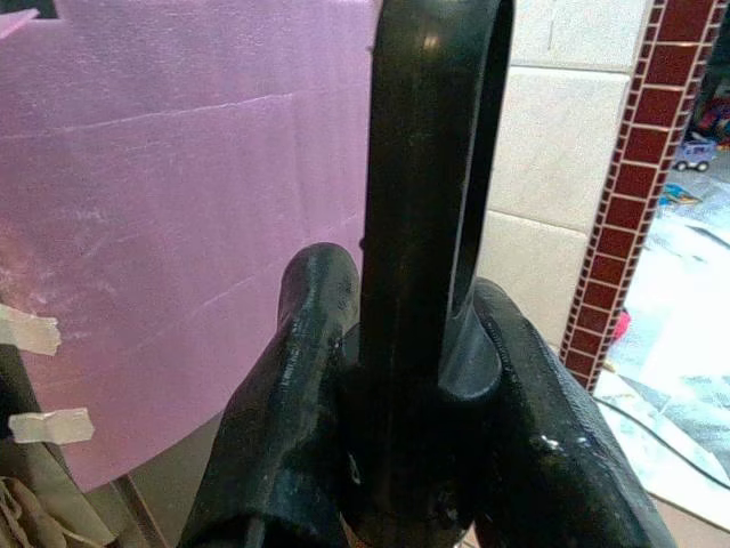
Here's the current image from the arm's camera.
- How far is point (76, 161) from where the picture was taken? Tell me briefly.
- The estimated depth of point (76, 161) from the camera is 31.4 centimetres.
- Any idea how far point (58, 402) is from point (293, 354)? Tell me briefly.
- A string stretched from point (58, 402) to point (293, 354) would measure 38.5 centimetres.
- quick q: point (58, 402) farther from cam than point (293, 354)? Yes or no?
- yes
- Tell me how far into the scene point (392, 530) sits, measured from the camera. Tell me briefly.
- Looking through the camera, point (392, 530) is about 6.6 centimetres away.
